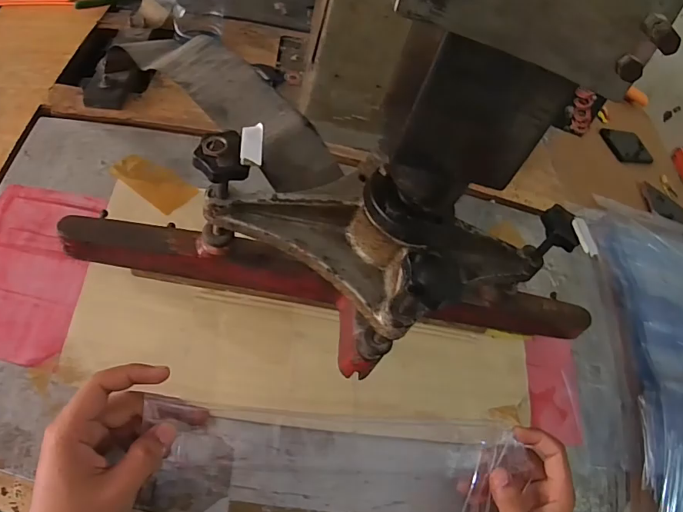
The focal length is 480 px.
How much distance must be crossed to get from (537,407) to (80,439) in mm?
423

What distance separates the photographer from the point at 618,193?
712mm

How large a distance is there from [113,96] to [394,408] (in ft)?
1.518

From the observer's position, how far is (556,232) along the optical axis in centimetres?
30.7

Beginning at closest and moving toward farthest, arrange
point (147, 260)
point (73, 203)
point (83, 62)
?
point (147, 260) → point (73, 203) → point (83, 62)

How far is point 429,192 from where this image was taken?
259 millimetres

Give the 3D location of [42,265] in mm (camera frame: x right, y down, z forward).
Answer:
(-272, 7, 373)

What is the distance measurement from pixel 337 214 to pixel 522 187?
450 millimetres

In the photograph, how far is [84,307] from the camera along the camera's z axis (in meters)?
0.365

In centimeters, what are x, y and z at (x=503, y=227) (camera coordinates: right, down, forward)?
(19.8, -3.4, 55.2)

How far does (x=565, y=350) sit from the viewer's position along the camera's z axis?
1.642 ft

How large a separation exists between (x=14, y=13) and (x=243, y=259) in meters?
0.653

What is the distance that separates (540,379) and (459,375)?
109 mm

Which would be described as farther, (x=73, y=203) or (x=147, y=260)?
(x=73, y=203)

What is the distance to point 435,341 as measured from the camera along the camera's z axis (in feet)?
1.458

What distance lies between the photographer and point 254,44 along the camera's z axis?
0.634 meters

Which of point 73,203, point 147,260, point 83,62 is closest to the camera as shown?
point 147,260

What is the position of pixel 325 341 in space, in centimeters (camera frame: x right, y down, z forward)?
(-1.3, 7.4, 41.2)

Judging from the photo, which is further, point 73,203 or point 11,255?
point 73,203

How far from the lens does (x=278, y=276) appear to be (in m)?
0.358

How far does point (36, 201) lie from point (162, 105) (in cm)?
19.3

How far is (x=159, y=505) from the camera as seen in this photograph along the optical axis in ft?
0.976
